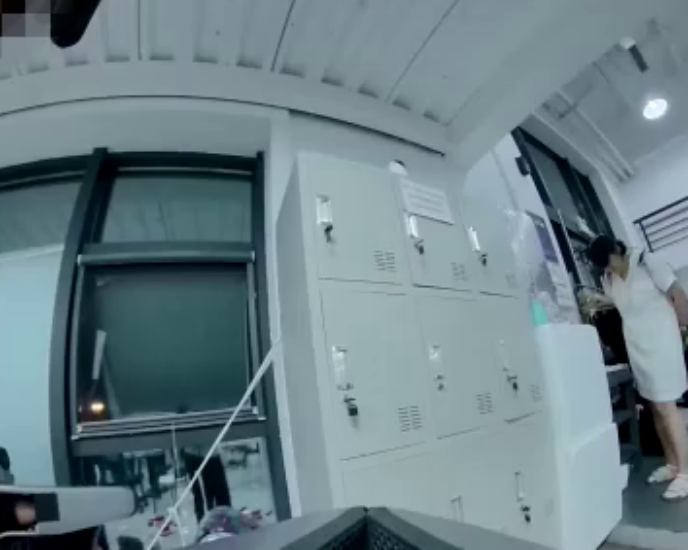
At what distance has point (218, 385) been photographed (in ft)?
4.292

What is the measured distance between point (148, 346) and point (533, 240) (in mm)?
2030

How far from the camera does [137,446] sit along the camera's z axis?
94.1 centimetres

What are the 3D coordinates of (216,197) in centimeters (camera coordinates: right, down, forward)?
(-75.1, -48.5, 176.1)

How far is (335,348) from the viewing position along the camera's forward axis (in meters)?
0.688

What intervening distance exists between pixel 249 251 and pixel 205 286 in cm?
29.2

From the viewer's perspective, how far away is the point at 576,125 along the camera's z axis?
4139mm

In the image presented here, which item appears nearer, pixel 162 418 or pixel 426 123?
pixel 162 418

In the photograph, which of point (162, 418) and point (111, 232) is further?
point (111, 232)

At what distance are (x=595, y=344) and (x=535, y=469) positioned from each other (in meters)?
0.756

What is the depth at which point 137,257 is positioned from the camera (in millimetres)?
1282

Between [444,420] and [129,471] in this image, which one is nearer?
[444,420]

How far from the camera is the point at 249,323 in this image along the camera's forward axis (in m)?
1.361

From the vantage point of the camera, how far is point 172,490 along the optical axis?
101.6 centimetres

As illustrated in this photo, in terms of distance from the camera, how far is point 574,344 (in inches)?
40.45

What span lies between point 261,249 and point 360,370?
1012 mm

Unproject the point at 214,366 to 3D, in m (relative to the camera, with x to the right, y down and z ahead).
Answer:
(-0.641, 0.416, 1.340)

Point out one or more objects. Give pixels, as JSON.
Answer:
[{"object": "white dress", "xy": [650, 344]}, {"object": "dark-framed window", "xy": [166, 344]}]
